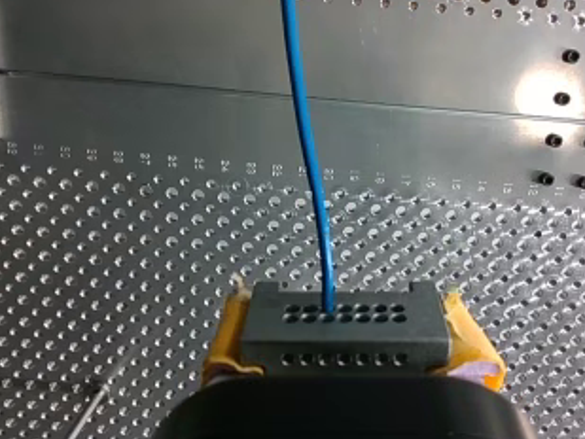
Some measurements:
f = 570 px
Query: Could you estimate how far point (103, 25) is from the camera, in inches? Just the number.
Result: 16.5
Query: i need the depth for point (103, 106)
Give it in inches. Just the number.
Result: 17.2
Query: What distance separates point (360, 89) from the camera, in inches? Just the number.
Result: 16.5
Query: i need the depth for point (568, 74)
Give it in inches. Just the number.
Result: 16.0
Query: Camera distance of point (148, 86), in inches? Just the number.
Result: 16.9
